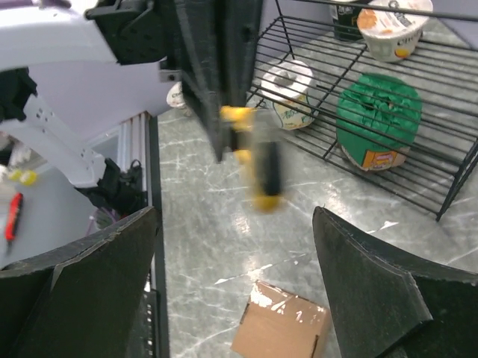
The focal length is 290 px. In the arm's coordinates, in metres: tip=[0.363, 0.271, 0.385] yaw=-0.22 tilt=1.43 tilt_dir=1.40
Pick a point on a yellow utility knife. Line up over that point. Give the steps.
Yellow utility knife: at (255, 133)
Spot straight below the gripper: (326, 308)
Offset right in the picture ≈ 0.032 m (measured in the arm's xy plane; from this camera angle, the point appears left of the landing spot)
Offset up in the picture ≈ -0.005 m (measured in the arm's xy plane; from this camera angle, the point appears above the landing spot)
Picture right, in the arm's axes = (cos(yaw), sin(yaw)) = (cos(-0.22), sin(-0.22)) = (0.976, -0.218)
Picture up, in the arm's axes = (-sin(yaw), cos(yaw)) = (0.218, 0.976)
Move = offset right * picture right + offset up * picture up = 0.032 * (0.976, -0.218) + (-0.005) * (0.218, 0.976) = (0.030, -0.012) m
Target = tip + move = (0.363, 0.271) + (0.030, -0.012) = (0.393, 0.259) m
Length of the move = sqrt(0.030^2 + (-0.012)^2) = 0.032 m
Lined up already (within 0.02 m)? 0.032 >= 0.02, so no
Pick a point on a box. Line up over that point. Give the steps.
Box: at (282, 324)
Spot straight below the gripper: (326, 308)
Offset right in the picture ≈ -0.055 m
Offset up in the picture ≈ -0.027 m
Picture right, in the arm's axes = (cos(yaw), sin(yaw)) = (cos(-0.22), sin(-0.22)) = (0.976, -0.218)
Picture up, in the arm's axes = (-sin(yaw), cos(yaw)) = (0.218, 0.976)
Move = offset right * picture right + offset up * picture up = -0.055 * (0.976, -0.218) + (-0.027) * (0.218, 0.976) = (-0.060, -0.014) m
Target = tip + move = (0.363, 0.271) + (-0.060, -0.014) = (0.303, 0.257) m
Length of the move = sqrt((-0.060)^2 + (-0.014)^2) = 0.062 m
Lined up already (within 0.02 m)? 0.062 >= 0.02, so no
